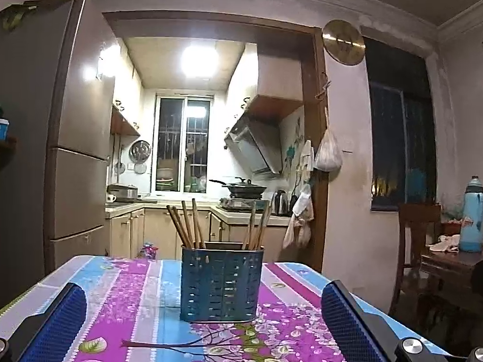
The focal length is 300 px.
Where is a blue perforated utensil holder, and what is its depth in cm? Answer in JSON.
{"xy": [220, 277], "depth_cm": 49.8}
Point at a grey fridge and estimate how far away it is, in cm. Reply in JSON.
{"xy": [39, 63], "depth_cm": 98.5}
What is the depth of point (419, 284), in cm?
157.9
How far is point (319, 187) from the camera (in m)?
1.738
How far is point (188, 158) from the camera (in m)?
3.975
